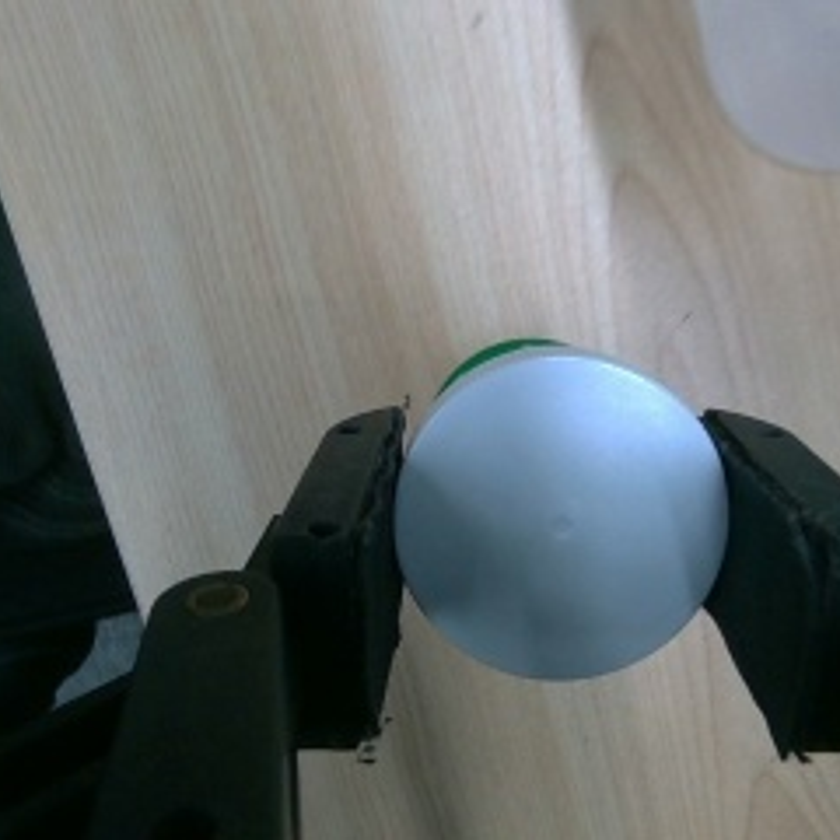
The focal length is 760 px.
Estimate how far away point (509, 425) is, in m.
0.088
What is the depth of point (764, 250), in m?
0.169
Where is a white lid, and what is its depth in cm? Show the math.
Position in the image: (561, 502)
Edge pixels: (414, 444), (708, 591)
Span in the image = sqrt((708 - 414)**2 + (591 - 444)**2) = 329 px
True span ~ 3.9 cm
Distance from the camera = focal length * true span / span in the image = 760 * 3.9 / 329 = 9.0 cm
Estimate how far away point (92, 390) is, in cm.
17.1
